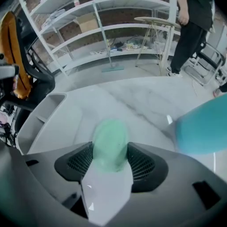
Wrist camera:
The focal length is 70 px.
Q1. What's the distance between the spot at pixel [143, 61] and the spot at pixel [98, 118]? Answer in cm. Format: JSON
A1. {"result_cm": 131.9}

Q2. The spot at pixel [126, 91] and the spot at pixel [125, 154]: distance? Answer in cm. Format: JSON
A2. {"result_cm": 12.6}

Q3. For this photo, is the spot at pixel [98, 118] or the spot at pixel [125, 154] closer to the camera? Format: JSON
A3. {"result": "spot at pixel [125, 154]"}

Q4. Which of the spot at pixel [103, 57] and the spot at pixel [155, 137] is the camera farther from? Format: JSON
A4. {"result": "spot at pixel [103, 57]"}

Q5. Is the separation between the spot at pixel [126, 91] and the camera under 40 cm? Format: JSON
A5. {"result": true}

Q6. Where along the depth axis is the spot at pixel [158, 60], counting from the camera? Answer in cm. Format: JSON
A6. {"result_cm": 90.8}

Q7. What is the distance between the camera and the spot at pixel [143, 61]? Answer in cm. Format: JSON
A7. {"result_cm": 93.4}

Q8. Tell me how far it is between the spot at pixel [158, 60] and the spot at pixel [103, 57]. Answer in cm. Format: JSON
A8. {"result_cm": 99.4}

